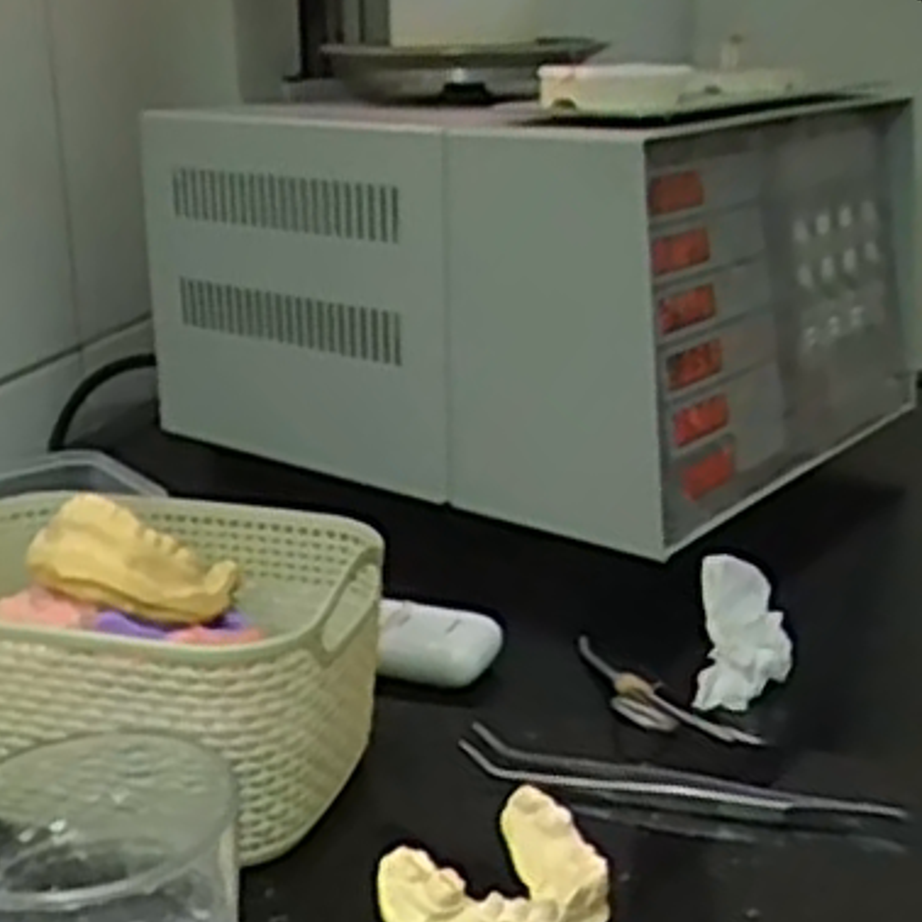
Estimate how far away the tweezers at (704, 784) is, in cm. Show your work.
Edge pixels: (474, 733), (909, 819)
Actual size parallel to the image plane ≈ 15.1 cm
Size in pixels = √((909 - 474)² + (819 - 733)²) = 443 px
Focal length ≈ 1370 px
Distance = focal length × actual size / size in pixels = 1370 × 15.1 / 443 = 46.7 cm
